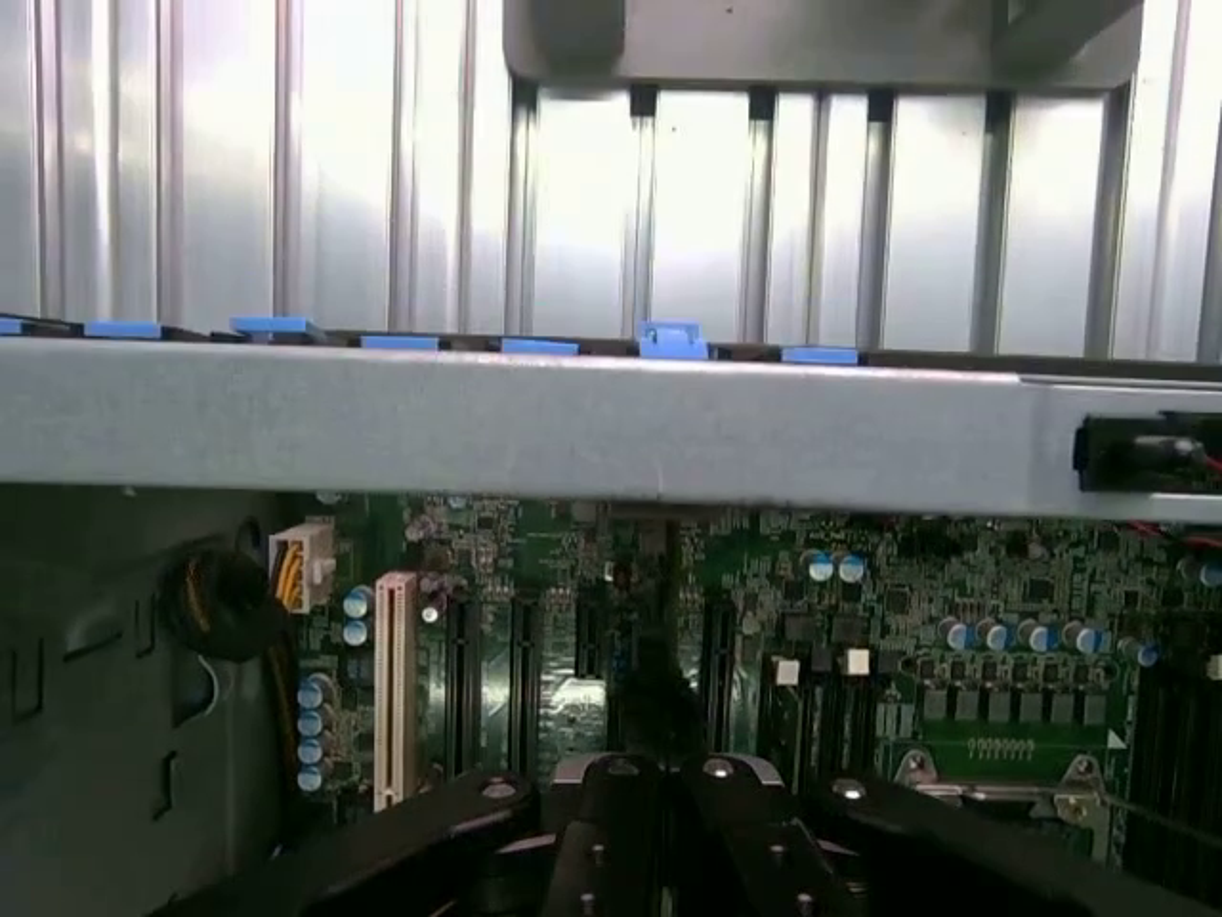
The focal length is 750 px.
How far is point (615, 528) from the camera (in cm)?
24.0
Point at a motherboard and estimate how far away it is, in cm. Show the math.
Location: (957, 658)
Edge pixels: (298, 650), (1134, 692)
Size in pixels = √((1134 − 298)² + (692 − 650)²) = 837 px
Physical size ≈ 27.2 cm
Distance from the camera = focal length × physical size / size in pixels = 750 × 27.2 / 837 = 24.4 cm
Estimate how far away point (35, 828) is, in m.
0.144
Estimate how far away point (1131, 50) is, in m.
0.245
